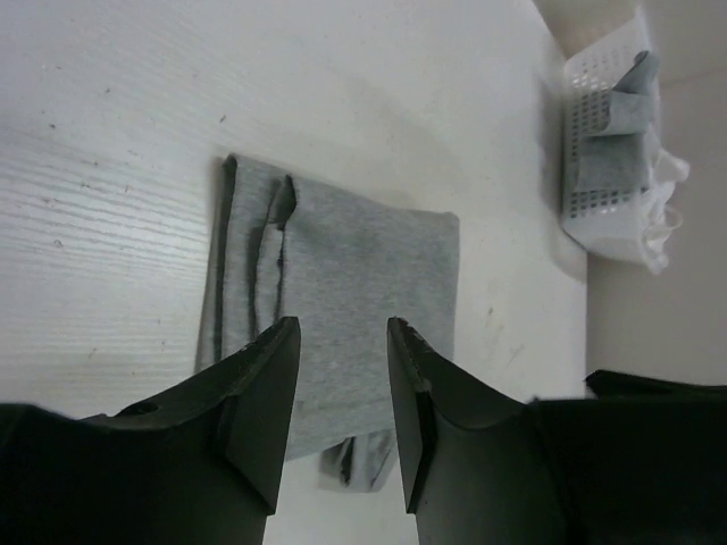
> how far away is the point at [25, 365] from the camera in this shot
Approximately 16.3 cm.
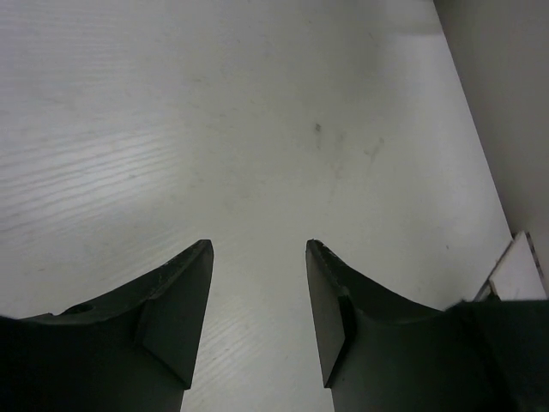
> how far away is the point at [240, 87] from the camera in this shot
Approximately 25.2 cm.
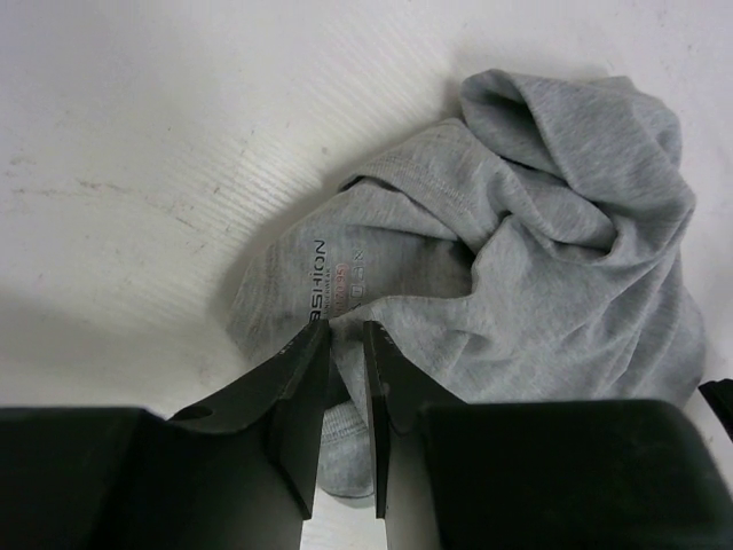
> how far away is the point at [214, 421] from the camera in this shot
Approximately 7.0 cm.
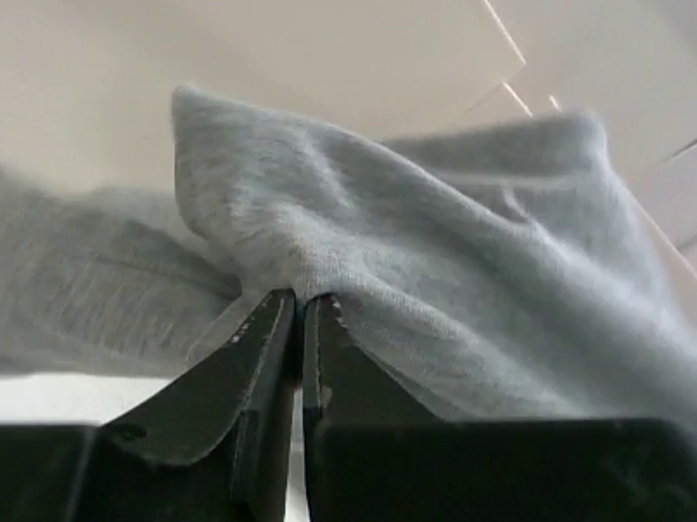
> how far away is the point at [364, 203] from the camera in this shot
Approximately 17.3 cm.
